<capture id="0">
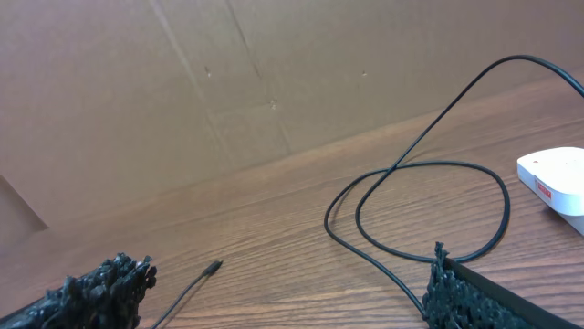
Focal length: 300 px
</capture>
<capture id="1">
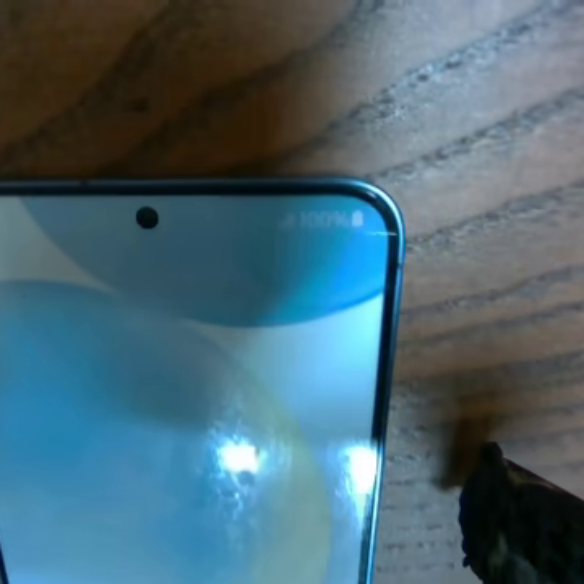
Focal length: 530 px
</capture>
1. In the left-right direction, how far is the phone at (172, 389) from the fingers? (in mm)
8 mm to the left
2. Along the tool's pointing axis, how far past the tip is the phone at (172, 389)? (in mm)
about 5 mm
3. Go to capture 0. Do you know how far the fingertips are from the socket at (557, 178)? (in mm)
about 288 mm
